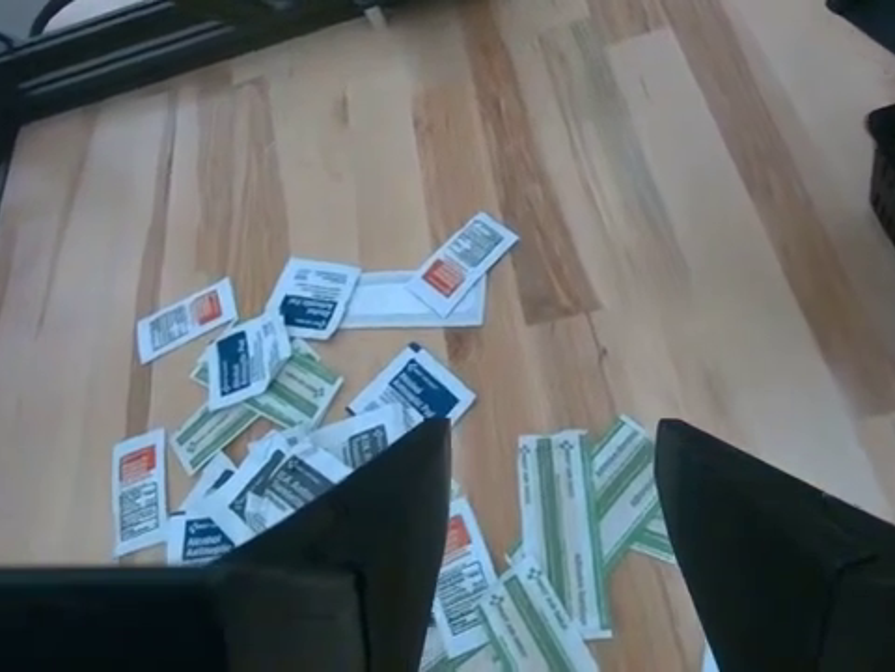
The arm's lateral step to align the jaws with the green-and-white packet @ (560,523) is 0.018 m right.
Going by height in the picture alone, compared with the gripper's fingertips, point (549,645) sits lower.
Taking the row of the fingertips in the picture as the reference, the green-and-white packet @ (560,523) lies below it.
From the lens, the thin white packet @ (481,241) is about 0.342 m away.
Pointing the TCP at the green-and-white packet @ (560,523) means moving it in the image down.
